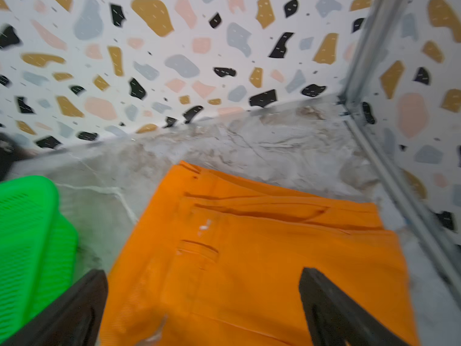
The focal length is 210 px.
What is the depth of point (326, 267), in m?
0.22
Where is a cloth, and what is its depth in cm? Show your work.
Pixel: (228, 236)
Edges: (120, 254), (402, 254)
Size in pixels = 402 − 120 = 282 px
Physical size ≈ 33.0 cm
Distance = focal length × physical size / size in pixels = 210 × 33.0 / 282 = 24.6 cm
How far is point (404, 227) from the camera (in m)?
0.25
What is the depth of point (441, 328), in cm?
19.9
